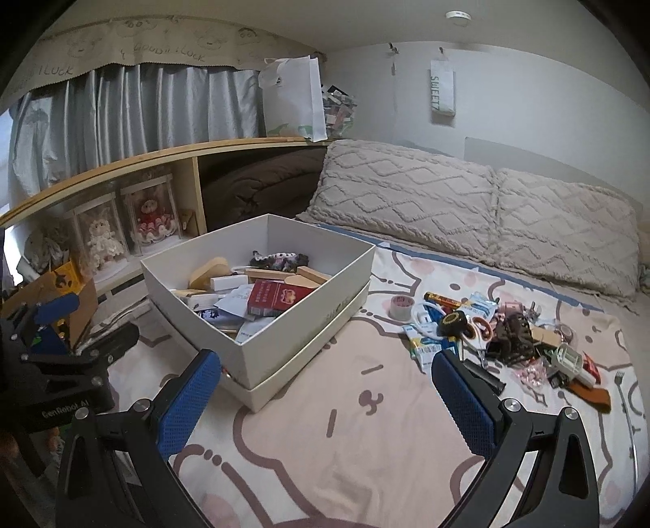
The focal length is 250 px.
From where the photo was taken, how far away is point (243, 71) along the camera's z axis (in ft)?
2.59

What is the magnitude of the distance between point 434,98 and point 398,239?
0.78 metres

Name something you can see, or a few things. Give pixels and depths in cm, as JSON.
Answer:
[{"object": "bed", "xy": [366, 446], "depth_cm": 21.7}]

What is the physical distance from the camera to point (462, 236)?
2.226 feet

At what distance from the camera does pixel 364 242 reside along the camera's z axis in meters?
0.44

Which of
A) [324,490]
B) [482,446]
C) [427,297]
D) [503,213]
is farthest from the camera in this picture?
[503,213]

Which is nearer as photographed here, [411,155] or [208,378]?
[208,378]

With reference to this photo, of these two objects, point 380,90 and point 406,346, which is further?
point 380,90

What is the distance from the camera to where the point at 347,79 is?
1116 millimetres

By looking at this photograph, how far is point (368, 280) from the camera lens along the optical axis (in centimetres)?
44.8

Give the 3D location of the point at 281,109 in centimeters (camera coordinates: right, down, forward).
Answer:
(-18.5, -69.5, 84.3)

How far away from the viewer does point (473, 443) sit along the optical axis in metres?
0.06

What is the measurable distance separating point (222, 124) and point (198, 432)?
1.09 meters

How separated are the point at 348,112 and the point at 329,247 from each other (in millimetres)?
854

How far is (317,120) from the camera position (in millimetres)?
850

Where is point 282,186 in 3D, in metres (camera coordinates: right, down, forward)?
(-0.145, -0.302, 0.764)

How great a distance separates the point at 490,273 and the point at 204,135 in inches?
43.71

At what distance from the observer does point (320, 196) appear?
2.851ft
